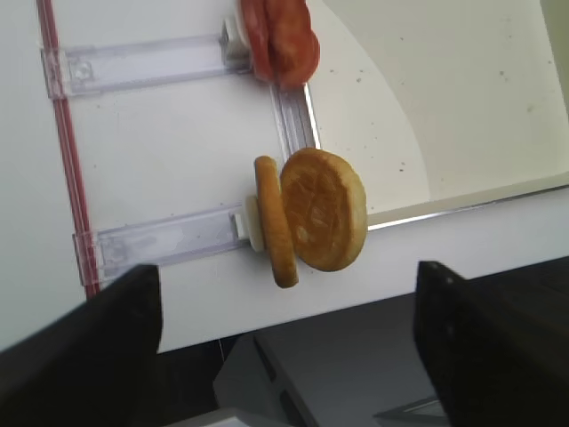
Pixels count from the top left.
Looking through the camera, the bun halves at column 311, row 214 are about 31 cm away.
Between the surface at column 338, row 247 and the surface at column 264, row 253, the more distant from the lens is the surface at column 264, row 253.
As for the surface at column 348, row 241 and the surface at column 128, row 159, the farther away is the surface at column 128, row 159.
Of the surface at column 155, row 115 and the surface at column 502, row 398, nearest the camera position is the surface at column 502, row 398.
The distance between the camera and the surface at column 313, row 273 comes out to 35 cm.
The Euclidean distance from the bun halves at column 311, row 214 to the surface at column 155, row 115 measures 15 cm.
